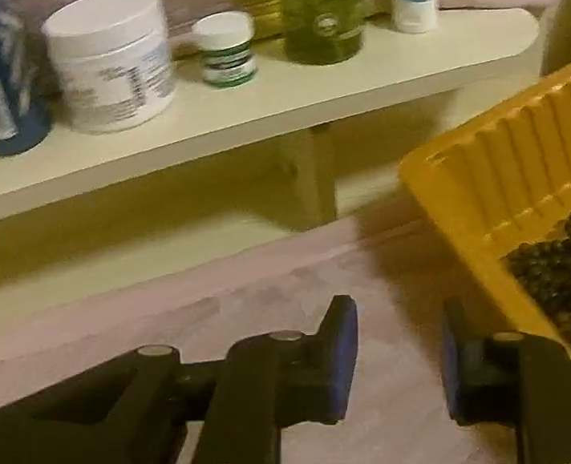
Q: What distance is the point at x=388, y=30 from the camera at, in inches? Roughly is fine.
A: Roughly 14 inches.
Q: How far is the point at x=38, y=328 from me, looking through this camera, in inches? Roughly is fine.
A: Roughly 13 inches.
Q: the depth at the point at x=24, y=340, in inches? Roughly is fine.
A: Roughly 13 inches.
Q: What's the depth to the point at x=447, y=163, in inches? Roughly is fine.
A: Roughly 12 inches.
